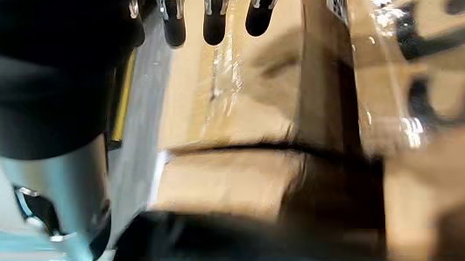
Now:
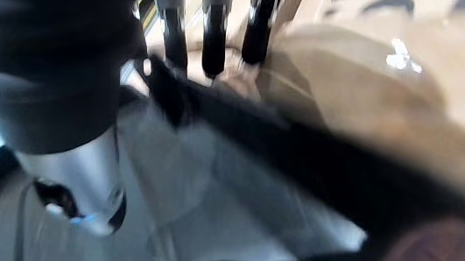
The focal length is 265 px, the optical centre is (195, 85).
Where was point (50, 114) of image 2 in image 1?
on the gripper
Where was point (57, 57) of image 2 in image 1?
on the gripper
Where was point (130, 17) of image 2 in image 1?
on the gripper
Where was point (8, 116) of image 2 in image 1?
on the gripper
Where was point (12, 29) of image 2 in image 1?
on the gripper
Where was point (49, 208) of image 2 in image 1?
on the gripper
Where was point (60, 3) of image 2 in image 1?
on the gripper
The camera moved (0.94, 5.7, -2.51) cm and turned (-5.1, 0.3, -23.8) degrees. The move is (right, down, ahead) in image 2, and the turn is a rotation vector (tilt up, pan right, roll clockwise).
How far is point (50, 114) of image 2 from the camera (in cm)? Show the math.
In image 1: it moves with the camera, so can't triangulate
Estimated depth ≈ 5.9 cm
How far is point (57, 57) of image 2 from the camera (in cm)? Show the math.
In image 1: it moves with the camera, so can't triangulate
Estimated depth ≈ 5.2 cm
